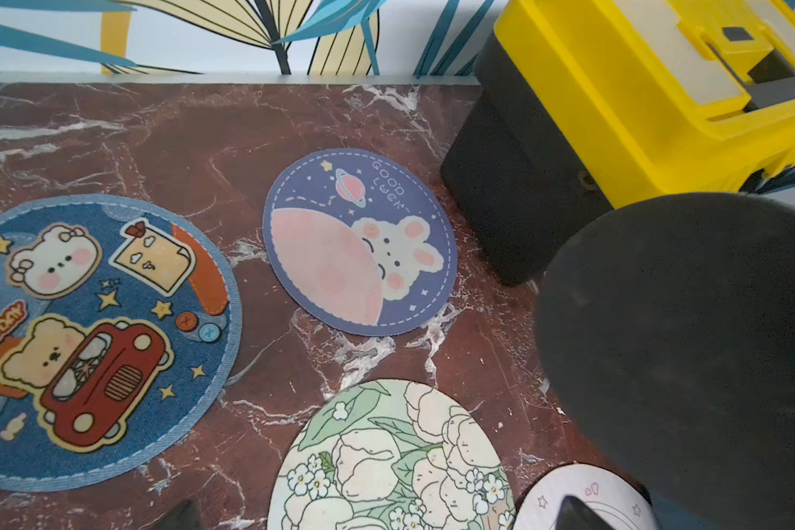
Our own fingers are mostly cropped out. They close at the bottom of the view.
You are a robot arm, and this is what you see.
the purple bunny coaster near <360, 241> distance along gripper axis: 0.245 m
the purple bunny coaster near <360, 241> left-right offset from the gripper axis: 0.014 m to the left
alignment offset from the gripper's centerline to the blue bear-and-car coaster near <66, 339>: 0.192 m to the left, 0.029 m down
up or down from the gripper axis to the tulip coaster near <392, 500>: down
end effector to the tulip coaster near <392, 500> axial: 0.103 m
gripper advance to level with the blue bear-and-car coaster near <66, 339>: 0.128 m
